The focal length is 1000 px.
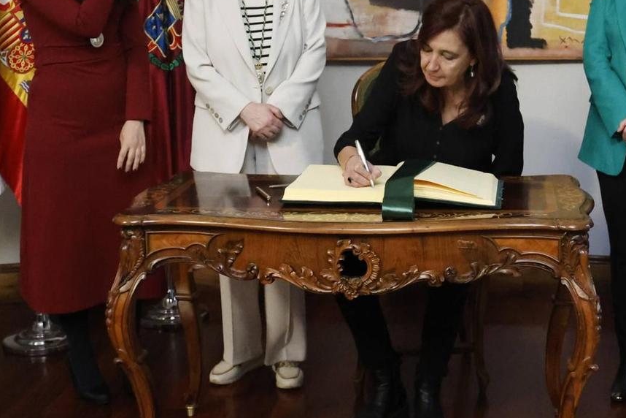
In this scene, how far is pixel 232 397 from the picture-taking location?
3232 millimetres

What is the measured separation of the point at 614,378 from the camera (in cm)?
316

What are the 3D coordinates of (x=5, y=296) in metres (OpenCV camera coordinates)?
(-1.25, 0.35, 4.32)

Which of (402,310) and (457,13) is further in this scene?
(402,310)

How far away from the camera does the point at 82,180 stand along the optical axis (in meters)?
3.05

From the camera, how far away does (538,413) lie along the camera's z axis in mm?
2970

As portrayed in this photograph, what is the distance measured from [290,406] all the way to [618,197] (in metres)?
1.18

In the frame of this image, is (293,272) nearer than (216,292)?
Yes

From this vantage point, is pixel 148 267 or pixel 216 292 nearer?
pixel 148 267

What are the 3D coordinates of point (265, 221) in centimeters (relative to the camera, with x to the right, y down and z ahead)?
(-10, 3, 232)

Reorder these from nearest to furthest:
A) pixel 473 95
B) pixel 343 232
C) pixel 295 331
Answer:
pixel 343 232 → pixel 473 95 → pixel 295 331

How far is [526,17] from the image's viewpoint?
12.5 feet

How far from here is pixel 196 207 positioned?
2455 millimetres

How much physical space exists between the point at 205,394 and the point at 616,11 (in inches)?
68.2

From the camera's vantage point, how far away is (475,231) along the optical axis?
2.25m

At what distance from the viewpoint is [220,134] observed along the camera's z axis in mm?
3146

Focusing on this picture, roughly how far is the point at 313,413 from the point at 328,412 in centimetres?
5

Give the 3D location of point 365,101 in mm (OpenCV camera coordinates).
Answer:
(148, -299, 2771)

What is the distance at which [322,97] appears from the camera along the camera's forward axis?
4.03 metres

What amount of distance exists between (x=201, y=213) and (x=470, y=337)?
1.40 m

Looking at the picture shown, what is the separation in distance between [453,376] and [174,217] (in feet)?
4.24

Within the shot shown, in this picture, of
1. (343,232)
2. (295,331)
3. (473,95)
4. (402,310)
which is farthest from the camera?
(402,310)

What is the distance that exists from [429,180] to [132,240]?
2.35 feet
